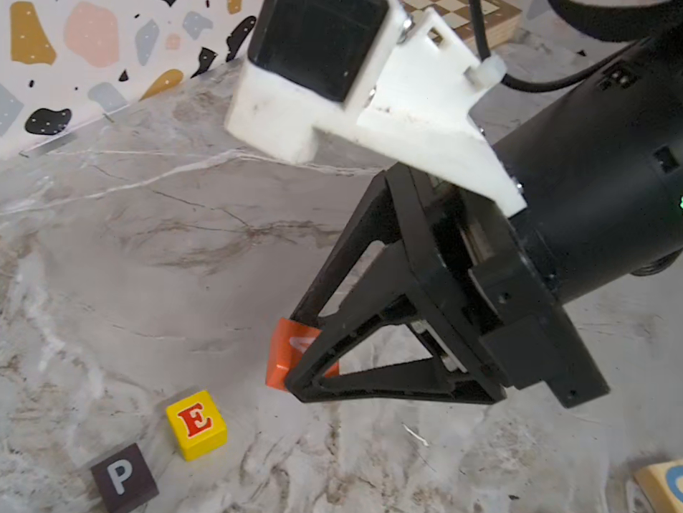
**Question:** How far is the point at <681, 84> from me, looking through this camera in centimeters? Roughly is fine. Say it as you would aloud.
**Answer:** sixteen centimetres

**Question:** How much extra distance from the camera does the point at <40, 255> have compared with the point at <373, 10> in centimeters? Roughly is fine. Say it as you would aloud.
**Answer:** twenty-one centimetres

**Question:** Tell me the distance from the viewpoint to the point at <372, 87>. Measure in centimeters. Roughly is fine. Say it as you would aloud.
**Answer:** fourteen centimetres

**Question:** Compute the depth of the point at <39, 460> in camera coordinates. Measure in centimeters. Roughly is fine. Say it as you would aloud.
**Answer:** twenty-five centimetres

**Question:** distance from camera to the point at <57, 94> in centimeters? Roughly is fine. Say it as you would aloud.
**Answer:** forty-five centimetres

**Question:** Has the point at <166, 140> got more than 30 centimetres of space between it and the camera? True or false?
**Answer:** true

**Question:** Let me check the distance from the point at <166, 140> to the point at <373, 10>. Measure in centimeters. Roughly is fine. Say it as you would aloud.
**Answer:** thirty-seven centimetres

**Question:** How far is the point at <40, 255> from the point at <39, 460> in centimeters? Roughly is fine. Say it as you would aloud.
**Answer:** sixteen centimetres

